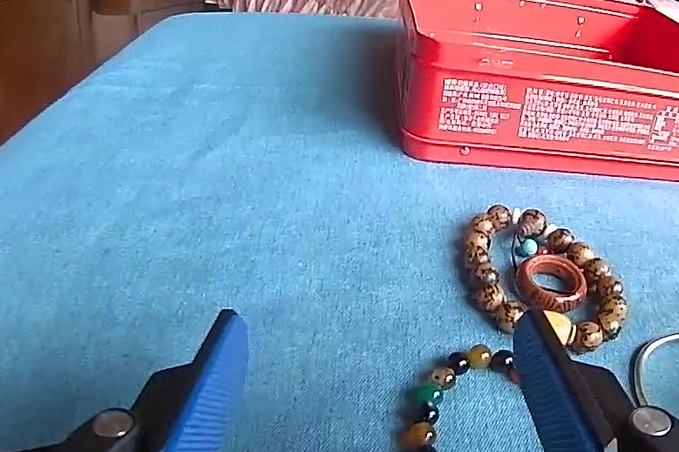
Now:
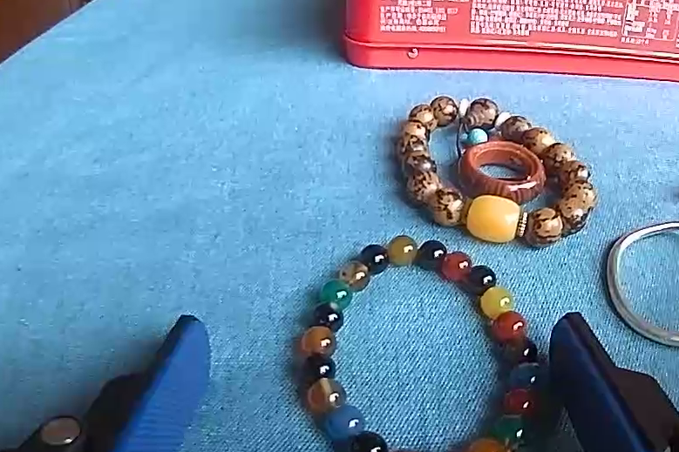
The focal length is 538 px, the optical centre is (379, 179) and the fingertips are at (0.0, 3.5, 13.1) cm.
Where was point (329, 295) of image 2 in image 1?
[427, 395]
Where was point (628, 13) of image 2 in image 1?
[656, 124]
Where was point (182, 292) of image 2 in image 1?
[290, 385]
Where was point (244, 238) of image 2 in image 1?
[341, 337]
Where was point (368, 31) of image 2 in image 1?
[427, 129]
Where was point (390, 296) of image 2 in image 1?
[470, 395]
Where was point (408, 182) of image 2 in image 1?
[477, 292]
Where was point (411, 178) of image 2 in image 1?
[480, 290]
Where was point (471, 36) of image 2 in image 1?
[519, 139]
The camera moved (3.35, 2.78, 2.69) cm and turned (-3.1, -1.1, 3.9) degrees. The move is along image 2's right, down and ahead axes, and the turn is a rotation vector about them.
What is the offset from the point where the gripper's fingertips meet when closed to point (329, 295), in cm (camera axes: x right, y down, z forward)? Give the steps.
In image 1: (427, 395)
Lens distortion: small
Corrected for the turn = (427, 395) rotated by (3.1, 1.1, -3.9) degrees = (450, 358)
Shift in x = 450 − 329 = 121 px
Pixels from centre = 450 − 379 = 71 px
Depth = (focal length × move right − pixels from centre × move ahead) ÷ shift = (538 × 3.35 − 71 × 2.69) ÷ 121 = (1802.3 − 190.99) ÷ 121 = 1611.31 ÷ 121 = 13.3 cm
Right of the camera = (x − centre x) × depth ÷ focal length = (329 − 379) × 13.3 ÷ 538 = -1.2 cm
Down from the camera = (y − centre y) × depth ÷ focal length = (295 − 179) × 13.3 ÷ 538 = 2.9 cm
From the fingertips = (right, down, depth) − fingertips = (-1.2, 2.9, 13.3) − (0.0, 3.5, 13.1) = (-1.2, -0.6, 0.2) cm
Is that point where the fingertips would close? yes
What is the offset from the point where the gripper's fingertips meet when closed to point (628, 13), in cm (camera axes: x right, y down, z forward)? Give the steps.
In image 1: (656, 124)
Lens distortion: too large to triangulate
Depth ≈ 24.5 cm
Right of the camera ≈ 12.7 cm
Down from the camera ≈ -8.5 cm
From the fingertips = (right, down, depth) − fingertips = (12.7, -8.5, 24.5) − (0.0, 3.5, 13.1) = (12.7, -12.0, 11.4) cm
Is that point where the fingertips would close? no
